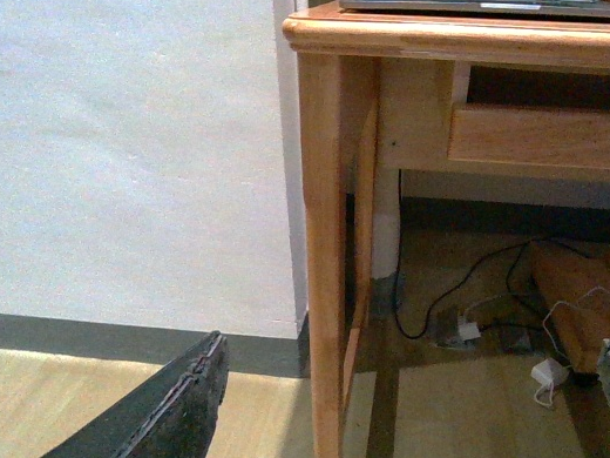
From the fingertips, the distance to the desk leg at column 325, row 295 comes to 43.4 centimeters.
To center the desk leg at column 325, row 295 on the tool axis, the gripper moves 6.0 centimeters left and 23.6 centimeters down.
